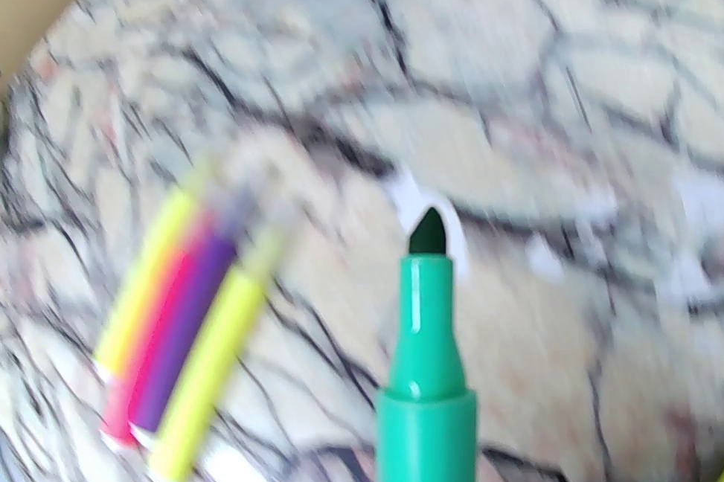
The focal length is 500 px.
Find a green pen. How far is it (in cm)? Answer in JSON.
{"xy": [425, 387], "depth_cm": 5.9}
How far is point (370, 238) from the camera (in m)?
0.20
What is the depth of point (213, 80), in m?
0.26
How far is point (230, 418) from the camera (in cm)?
18.3
